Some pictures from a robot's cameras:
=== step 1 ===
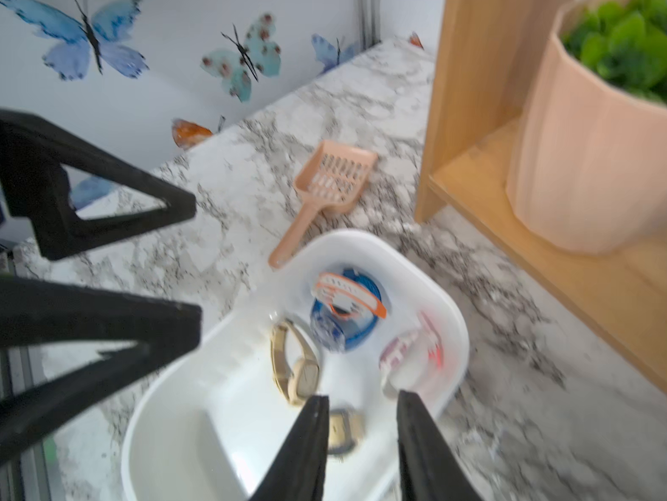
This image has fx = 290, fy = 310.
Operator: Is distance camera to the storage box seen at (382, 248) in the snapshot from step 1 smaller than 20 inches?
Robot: Yes.
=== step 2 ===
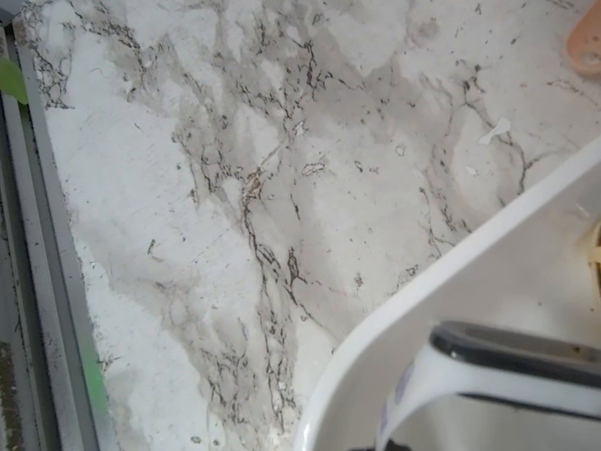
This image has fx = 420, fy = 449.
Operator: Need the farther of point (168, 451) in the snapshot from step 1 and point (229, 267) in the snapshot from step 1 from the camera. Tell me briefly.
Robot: Probably point (229, 267) in the snapshot from step 1.
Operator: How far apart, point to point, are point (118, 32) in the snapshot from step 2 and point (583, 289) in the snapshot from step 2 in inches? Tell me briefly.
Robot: ~11.3 inches
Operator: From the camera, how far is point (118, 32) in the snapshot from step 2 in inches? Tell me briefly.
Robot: Estimated at 11.1 inches.
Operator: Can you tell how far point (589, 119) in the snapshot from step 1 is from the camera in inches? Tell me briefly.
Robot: Close to 5.8 inches.
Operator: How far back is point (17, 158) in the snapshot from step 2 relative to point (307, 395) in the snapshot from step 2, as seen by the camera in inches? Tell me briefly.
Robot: 4.8 inches.
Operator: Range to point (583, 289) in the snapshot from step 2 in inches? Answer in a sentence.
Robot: It's 5.4 inches away.
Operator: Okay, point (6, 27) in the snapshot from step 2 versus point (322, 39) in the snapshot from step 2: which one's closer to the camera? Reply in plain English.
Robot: Point (322, 39) in the snapshot from step 2, by the look of it.
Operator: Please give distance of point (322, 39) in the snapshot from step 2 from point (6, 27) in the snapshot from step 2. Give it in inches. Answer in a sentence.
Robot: It's about 10.1 inches.
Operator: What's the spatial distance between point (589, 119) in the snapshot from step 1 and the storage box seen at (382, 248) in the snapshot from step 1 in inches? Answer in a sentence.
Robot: It's about 6.2 inches.
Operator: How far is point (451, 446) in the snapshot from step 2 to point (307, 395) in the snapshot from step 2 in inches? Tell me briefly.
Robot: Estimated: 2.3 inches.
